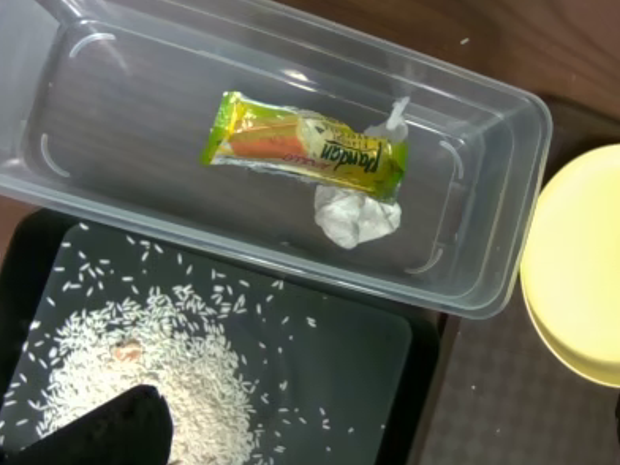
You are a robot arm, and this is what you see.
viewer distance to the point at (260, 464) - 0.37 m
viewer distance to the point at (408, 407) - 0.37 m
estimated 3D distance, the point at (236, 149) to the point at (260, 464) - 0.22 m
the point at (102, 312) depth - 0.37 m
